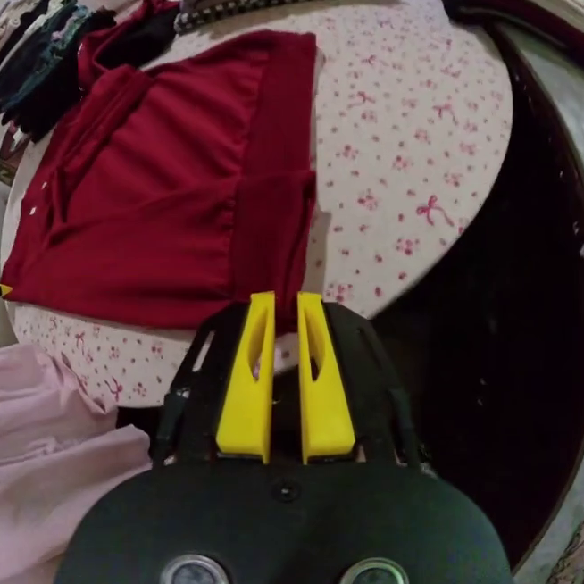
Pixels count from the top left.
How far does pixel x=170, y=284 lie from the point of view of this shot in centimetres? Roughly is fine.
roughly 25 cm
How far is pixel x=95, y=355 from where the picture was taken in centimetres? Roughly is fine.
roughly 29 cm
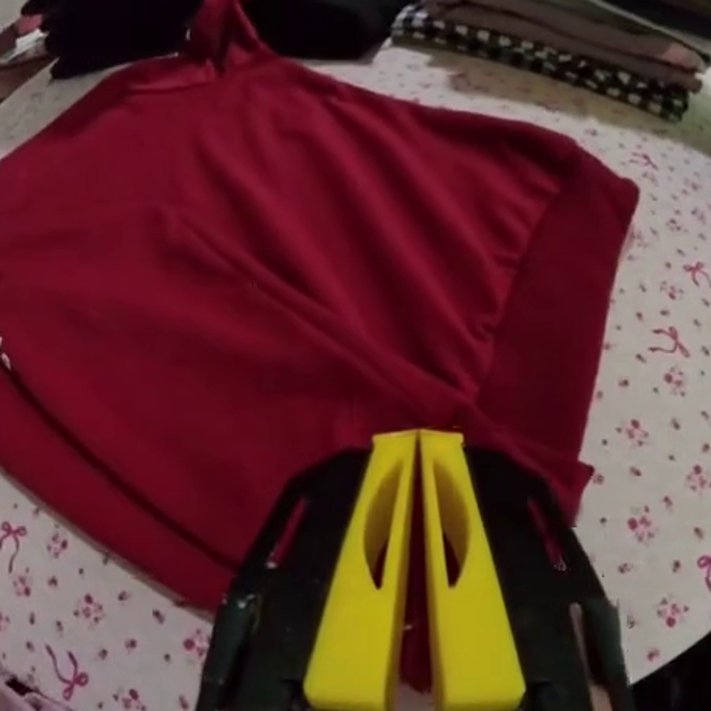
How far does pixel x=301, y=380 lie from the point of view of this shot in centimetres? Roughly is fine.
roughly 27 cm
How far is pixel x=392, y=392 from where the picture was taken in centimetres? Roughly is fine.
roughly 25 cm
